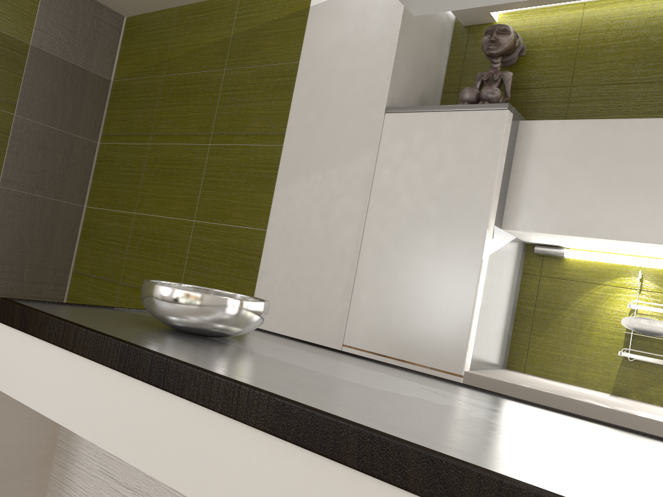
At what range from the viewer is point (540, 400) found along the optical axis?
190 centimetres

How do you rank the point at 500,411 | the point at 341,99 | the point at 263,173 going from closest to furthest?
1. the point at 500,411
2. the point at 341,99
3. the point at 263,173

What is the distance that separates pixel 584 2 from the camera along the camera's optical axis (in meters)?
2.49

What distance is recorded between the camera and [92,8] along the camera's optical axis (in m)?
3.53

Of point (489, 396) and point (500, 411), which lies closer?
point (500, 411)

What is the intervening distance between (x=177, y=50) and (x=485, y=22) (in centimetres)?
175

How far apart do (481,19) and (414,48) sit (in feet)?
1.35

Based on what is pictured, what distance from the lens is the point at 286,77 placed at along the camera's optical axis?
2799 millimetres

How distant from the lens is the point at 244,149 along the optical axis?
2890mm

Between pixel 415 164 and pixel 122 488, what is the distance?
157cm

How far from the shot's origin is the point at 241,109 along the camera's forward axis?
295cm

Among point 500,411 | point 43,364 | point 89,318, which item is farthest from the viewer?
point 89,318

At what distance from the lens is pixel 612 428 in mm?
1130

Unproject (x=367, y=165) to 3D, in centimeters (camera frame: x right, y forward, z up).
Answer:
(15, 245, 35)

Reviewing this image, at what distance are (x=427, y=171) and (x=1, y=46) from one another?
8.15 ft

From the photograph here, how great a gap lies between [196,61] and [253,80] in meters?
0.50

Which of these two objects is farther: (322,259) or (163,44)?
(163,44)

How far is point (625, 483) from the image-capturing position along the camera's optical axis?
723 millimetres

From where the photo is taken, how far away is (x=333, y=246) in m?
2.48

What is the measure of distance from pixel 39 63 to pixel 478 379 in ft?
9.76

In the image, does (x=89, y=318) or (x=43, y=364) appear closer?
(x=43, y=364)

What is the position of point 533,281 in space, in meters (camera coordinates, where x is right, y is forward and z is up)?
(0.86, 2.43, -0.14)

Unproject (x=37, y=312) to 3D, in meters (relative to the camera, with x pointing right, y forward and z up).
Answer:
(-0.63, 1.23, -0.14)
